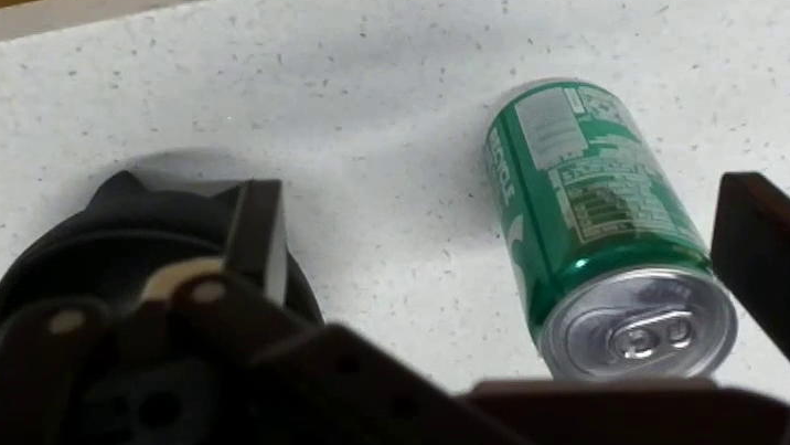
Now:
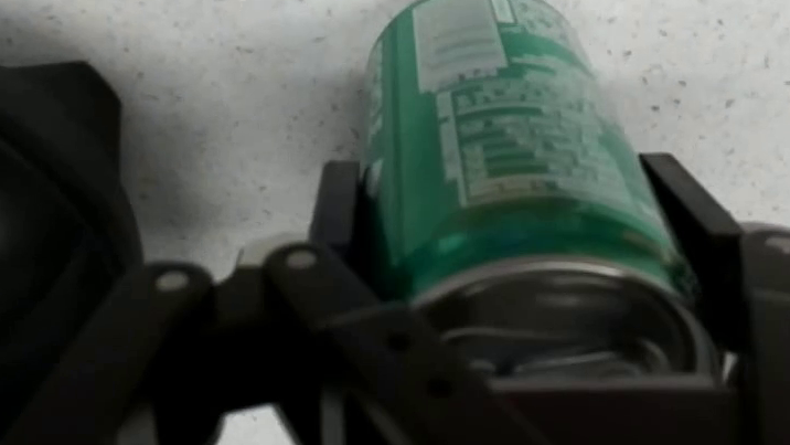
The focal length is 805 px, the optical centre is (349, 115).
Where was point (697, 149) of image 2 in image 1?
[678, 179]
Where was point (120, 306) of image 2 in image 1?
on the gripper
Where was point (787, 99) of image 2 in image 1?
[733, 139]
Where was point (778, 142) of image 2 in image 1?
[733, 167]
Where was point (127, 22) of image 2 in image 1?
[278, 152]
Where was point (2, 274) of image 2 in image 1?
hidden
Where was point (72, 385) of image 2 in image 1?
on the gripper
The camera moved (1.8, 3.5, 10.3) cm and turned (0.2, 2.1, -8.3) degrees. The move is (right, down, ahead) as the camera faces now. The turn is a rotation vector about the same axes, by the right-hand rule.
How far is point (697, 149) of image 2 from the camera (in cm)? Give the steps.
Same point in image 1: (678, 179)
Lens distortion: small
Corrected for the turn = (678, 179) rotated by (-0.2, -2.1, 8.3) degrees = (632, 225)
Shift in y = 225 − 149 = 76 px
Pixels from centre = 225 − 115 = 110 px
Depth = (focal length × move down − pixels from centre × move ahead) / shift = (805 × 3.5 − 110 × 10.3) / 76 = (2817.5 − 1133) / 76 = 1684.5 / 76 = 22.2 cm
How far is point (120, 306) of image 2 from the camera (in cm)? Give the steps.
Same point in image 1: it moves with the camera, so can't triangulate
Depth by eye ≈ 11.0 cm
